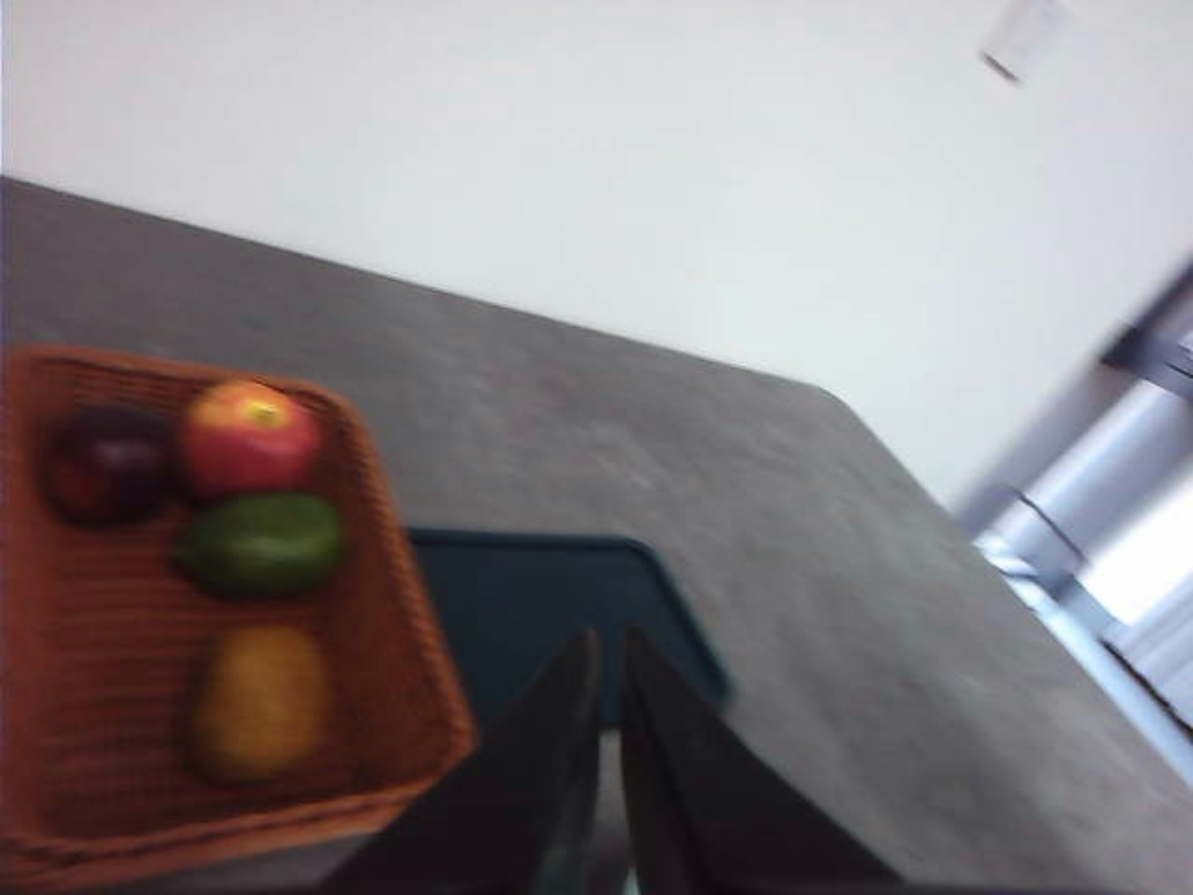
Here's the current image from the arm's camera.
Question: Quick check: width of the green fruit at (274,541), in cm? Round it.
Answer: My estimate is 5 cm.

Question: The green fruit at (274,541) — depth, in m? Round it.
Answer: 0.43 m or so.

